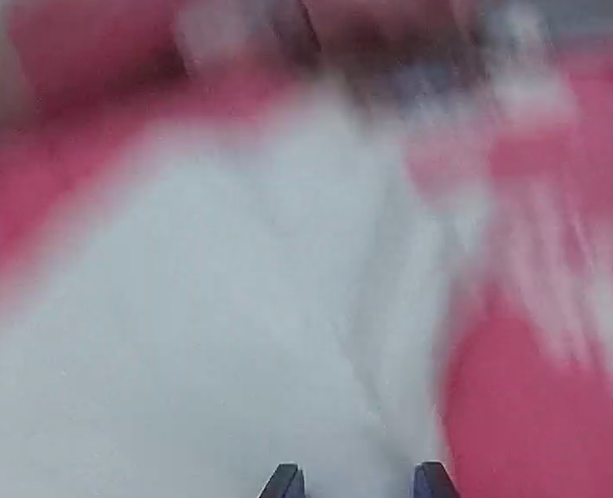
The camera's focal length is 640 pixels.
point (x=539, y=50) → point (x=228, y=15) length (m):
0.31
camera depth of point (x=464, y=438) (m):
0.18
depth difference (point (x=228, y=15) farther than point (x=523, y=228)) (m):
0.34
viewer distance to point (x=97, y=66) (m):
0.66
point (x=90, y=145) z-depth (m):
0.66
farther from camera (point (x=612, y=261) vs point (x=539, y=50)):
point (x=539, y=50)
